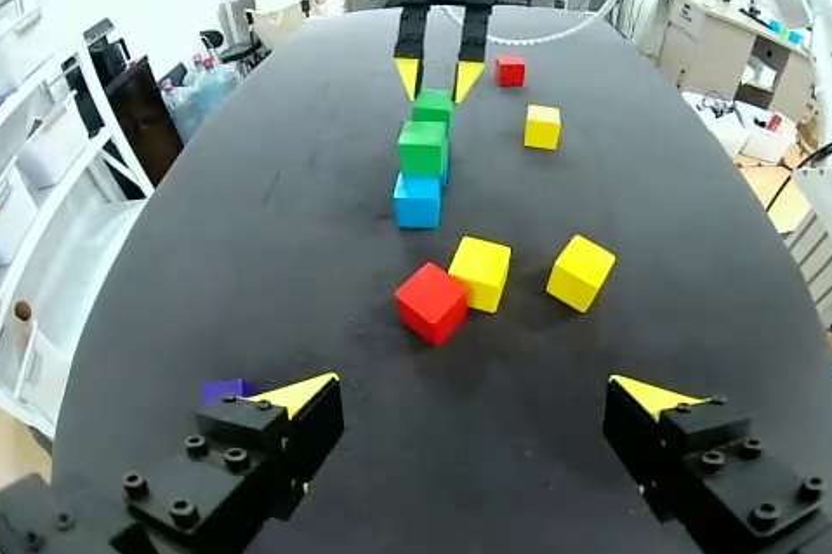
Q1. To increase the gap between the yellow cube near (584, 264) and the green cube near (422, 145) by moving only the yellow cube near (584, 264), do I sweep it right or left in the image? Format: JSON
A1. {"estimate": "right"}

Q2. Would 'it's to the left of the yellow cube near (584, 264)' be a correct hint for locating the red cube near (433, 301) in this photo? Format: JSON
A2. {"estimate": "yes"}

